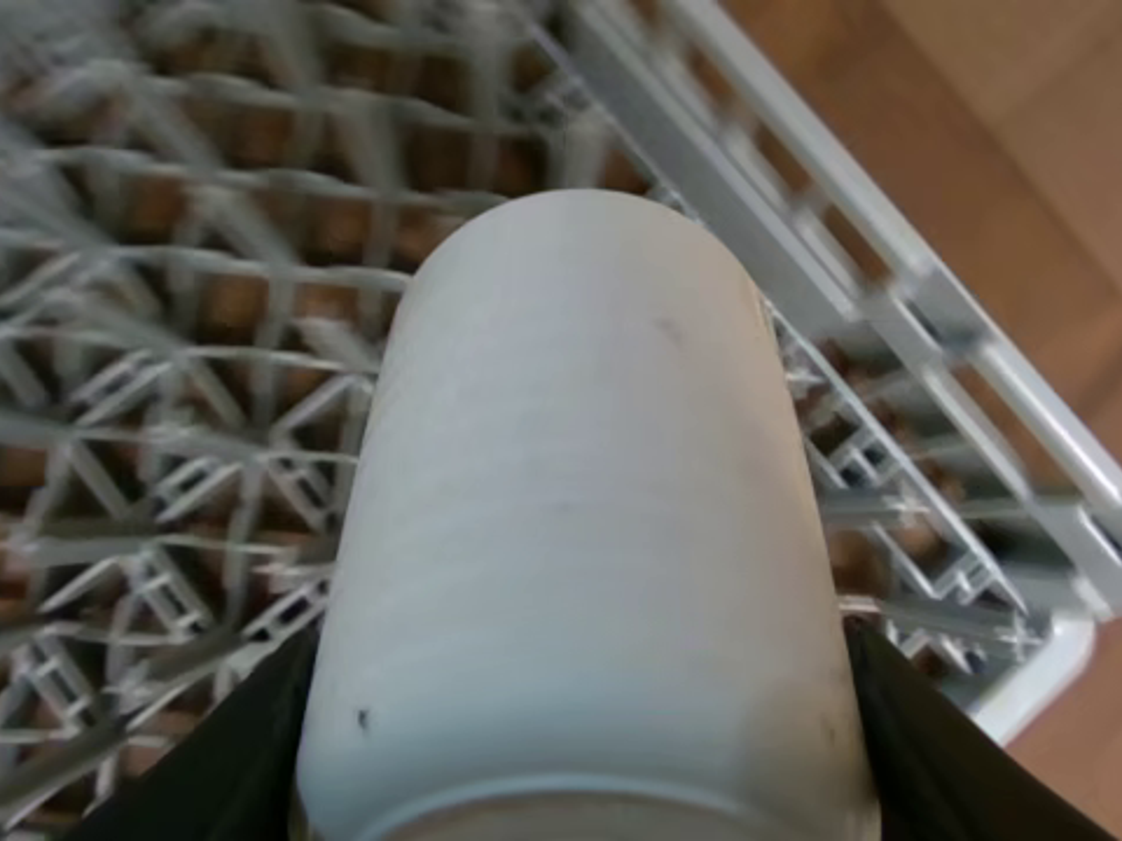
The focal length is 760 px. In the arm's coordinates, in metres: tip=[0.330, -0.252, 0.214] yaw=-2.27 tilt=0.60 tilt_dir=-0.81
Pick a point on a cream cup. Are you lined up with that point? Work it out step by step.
Cream cup: pixel (580, 468)
Spot straight below the gripper: (559, 695)
Offset right in the image ≈ 0.001 m
Offset up in the image ≈ 0.027 m
Image right, in the arm's axes = (cos(yaw), sin(yaw)) = (cos(-2.27), sin(-2.27)) = (-0.644, -0.765)
Image up, in the arm's axes = (-sin(yaw), cos(yaw)) = (0.765, -0.644)
Move = offset right × image right + offset up × image up = 0.001 × (-0.644, -0.765) + 0.027 × (0.765, -0.644) = (0.020, -0.018) m
New position = tip + move = (0.330, -0.252) + (0.020, -0.018) = (0.350, -0.270) m
Distance to move = √(0.020² + (-0.018)²) = 0.027 m
Lined up (within 0.02 m)? 0.027 ≥ 0.02, so no
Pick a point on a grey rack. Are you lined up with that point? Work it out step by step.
Grey rack: pixel (54, 468)
Spot straight below the gripper: (559, 695)
Offset right in the image ≈ -0.186 m
Offset up in the image ≈ 0.047 m
Image right, in the arm's axes = (cos(yaw), sin(yaw)) = (cos(-2.27), sin(-2.27)) = (-0.644, -0.765)
Image up, in the arm's axes = (-sin(yaw), cos(yaw)) = (0.765, -0.644)
Move = offset right × image right + offset up × image up = -0.186 × (-0.644, -0.765) + 0.047 × (0.765, -0.644) = (0.156, 0.112) m
New position = tip + move = (0.330, -0.252) + (0.156, 0.112) = (0.486, -0.140) m
Distance to move = √(0.156² + 0.112²) = 0.192 m
Lined up (within 0.02 m)? 0.192 ≥ 0.02, so no
